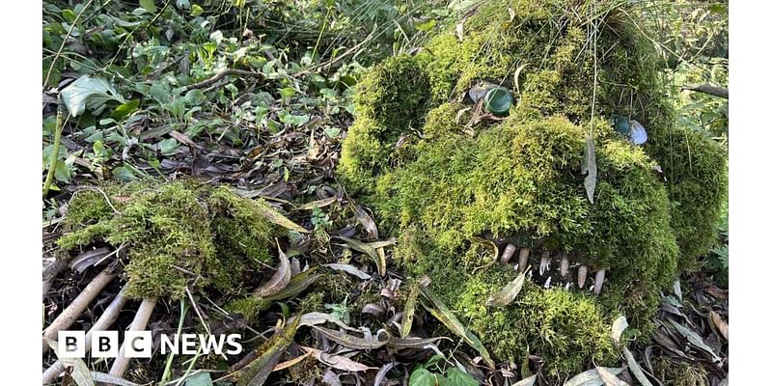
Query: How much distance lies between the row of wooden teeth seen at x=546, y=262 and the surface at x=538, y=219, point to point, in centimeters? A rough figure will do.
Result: Roughly 6 cm
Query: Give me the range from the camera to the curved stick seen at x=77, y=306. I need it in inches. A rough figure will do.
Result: Roughly 38 in
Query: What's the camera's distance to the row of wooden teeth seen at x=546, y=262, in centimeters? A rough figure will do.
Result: Roughly 106 cm
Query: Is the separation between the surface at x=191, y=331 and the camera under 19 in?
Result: No
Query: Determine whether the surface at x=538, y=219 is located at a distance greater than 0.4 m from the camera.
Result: Yes
